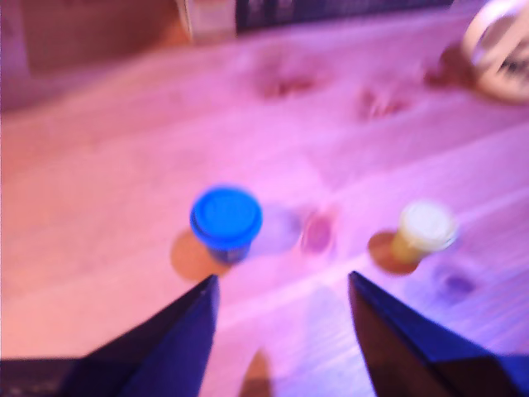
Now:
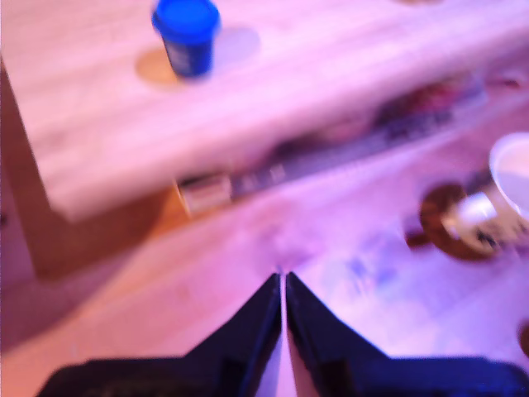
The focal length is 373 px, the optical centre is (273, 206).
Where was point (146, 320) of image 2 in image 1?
[133, 113]
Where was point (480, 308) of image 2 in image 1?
[509, 140]
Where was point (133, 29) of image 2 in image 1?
out of view
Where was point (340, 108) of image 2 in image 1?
out of view
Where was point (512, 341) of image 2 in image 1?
out of view
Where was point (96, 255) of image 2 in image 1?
[91, 61]
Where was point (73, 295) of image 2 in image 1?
[62, 87]
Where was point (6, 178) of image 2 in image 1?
[20, 3]
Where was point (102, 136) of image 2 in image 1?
out of view
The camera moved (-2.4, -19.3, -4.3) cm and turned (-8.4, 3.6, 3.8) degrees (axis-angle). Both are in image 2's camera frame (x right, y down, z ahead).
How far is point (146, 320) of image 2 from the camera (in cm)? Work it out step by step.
In image 1: (133, 113)
Lens distortion: small
Corrected for the turn = (133, 113) rotated by (8.4, -3.6, -3.8) degrees = (90, 60)
Disparity in y = 60 - 320 = -260 px
Pixels from centre = 60 - 206 = -146 px
Depth = (focal length * move down - pixels from centre * move ahead) / disparity = (373 * (-19.3) - (-146) * (-4.3)) / (-260) = (-7198.9 - 627.8) / (-260) = -7826.7 / (-260) = 30.1 cm
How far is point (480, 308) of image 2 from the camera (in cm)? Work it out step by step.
In image 1: (509, 140)
Lens distortion: small
Corrected for the turn = (509, 140) rotated by (8.4, -3.6, -3.8) degrees = (479, 70)
Disparity in y = 70 - 308 = -238 px
Pixels from centre = 70 - 206 = -136 px
Depth = (focal length * move down - pixels from centre * move ahead) / disparity = (373 * (-19.3) - (-136) * (-4.3)) / (-238) = (-7198.9 - 584.8) / (-238) = -7783.7 / (-238) = 32.7 cm
